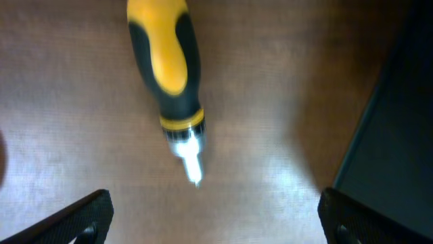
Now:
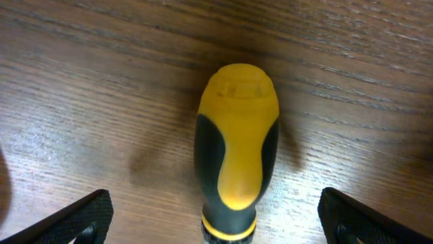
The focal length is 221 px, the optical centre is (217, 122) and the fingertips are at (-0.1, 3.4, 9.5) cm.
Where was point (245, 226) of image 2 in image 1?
[191, 110]
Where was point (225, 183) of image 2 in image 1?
[157, 68]
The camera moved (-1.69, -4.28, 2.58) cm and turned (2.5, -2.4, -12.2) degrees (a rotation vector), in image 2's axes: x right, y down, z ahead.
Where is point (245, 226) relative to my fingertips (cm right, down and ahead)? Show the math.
In image 1: (191, 110)
Lens distortion: small
Corrected for the turn = (191, 110) rotated by (-2.5, 2.4, 12.2) degrees = (202, 115)
Parallax in y = 115 - 226 = -111 px
Pixels from centre = 115 - 122 = -7 px
Depth = (focal length × move down - pixels from centre × move ahead) / parallax = (221 × (-4.28) - (-7) × 2.58) / (-111) = (-945.88 - (-18.06)) / (-111) = -927.82 / (-111) = 8.4 cm
Right of the camera = (x - centre x) × depth / focal length = (245 - 217) × 8.4 / 221 = 1.1 cm
Down from the camera = (y - centre y) × depth / focal length = (226 - 122) × 8.4 / 221 = 4.0 cm
From the fingertips = (right, down, depth) - fingertips = (1.1, 4.0, 8.4) - (-0.1, 3.4, 9.5) = (1.2, 0.6, -1.1) cm
Between the fingers? yes
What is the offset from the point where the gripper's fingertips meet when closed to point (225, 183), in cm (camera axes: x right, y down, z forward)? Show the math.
In image 1: (157, 68)
Lens distortion: small
Corrected for the turn = (157, 68) rotated by (-2.5, 2.4, 12.2) degrees = (179, 68)
Parallax in y = 68 - 183 = -115 px
Pixels from centre = 68 - 122 = -54 px
Depth = (focal length × move down - pixels from centre × move ahead) / parallax = (221 × (-4.28) - (-54) × 2.58) / (-115) = (-945.88 - (-139.32)) / (-115) = -806.56 / (-115) = 7.0 cm
Right of the camera = (x - centre x) × depth / focal length = (225 - 217) × 7.0 / 221 = 0.3 cm
Down from the camera = (y - centre y) × depth / focal length = (183 - 122) × 7.0 / 221 = 1.9 cm
From the fingertips = (right, down, depth) - fingertips = (0.3, 1.9, 7.0) - (-0.1, 3.4, 9.5) = (0.4, -1.5, -2.5) cm
Between the fingers? no
